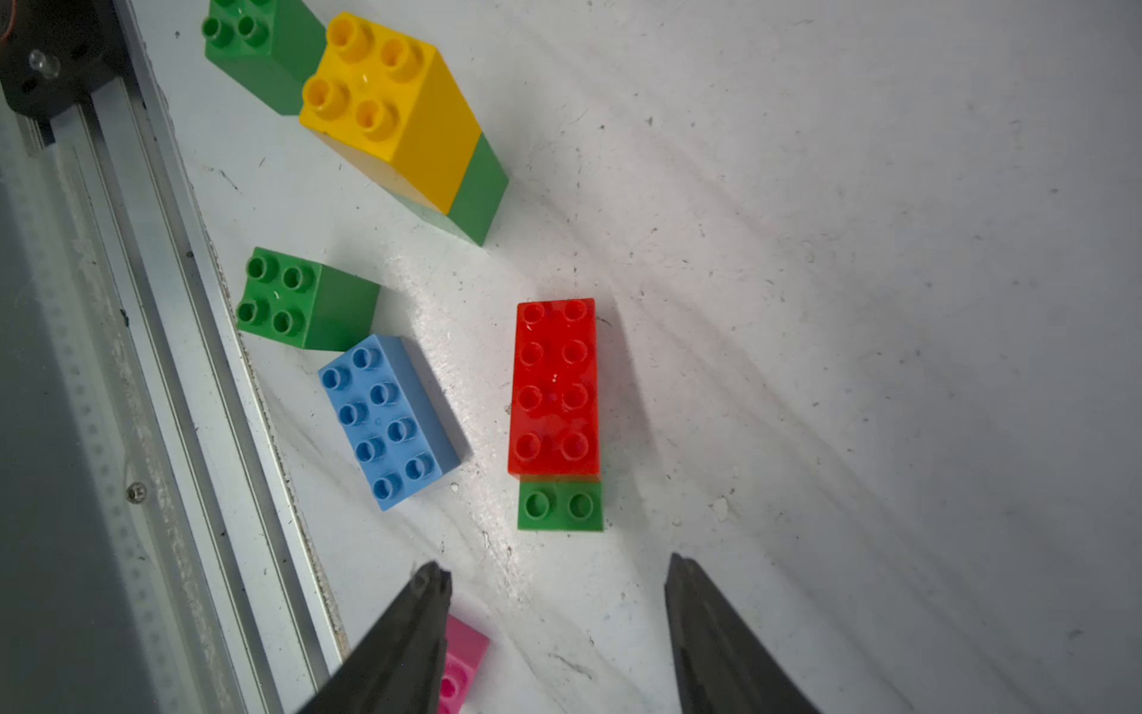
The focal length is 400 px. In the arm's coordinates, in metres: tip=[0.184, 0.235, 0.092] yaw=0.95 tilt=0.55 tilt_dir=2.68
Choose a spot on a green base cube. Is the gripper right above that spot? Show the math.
Green base cube: at (565, 504)
Spot straight below the gripper: (571, 520)
Gap right in the image ≈ -0.002 m
Gap up in the image ≈ 0.005 m
Image right, in the arm's axes = (cos(yaw), sin(yaw)) = (cos(0.95), sin(0.95)) = (0.582, 0.813)
Image up, in the arm's axes = (-sin(yaw), cos(yaw)) = (-0.813, 0.582)
Move = gap right × image right + gap up × image up = -0.002 × (0.582, 0.813) + 0.005 × (-0.813, 0.582) = (-0.005, 0.001) m
Goal = tip + move = (0.184, 0.235) + (-0.005, 0.001) = (0.179, 0.236) m
Length of the move = √((-0.005)² + 0.001²) = 0.005 m
Lined up (within 0.02 m)? 0.005 < 0.02, so yes
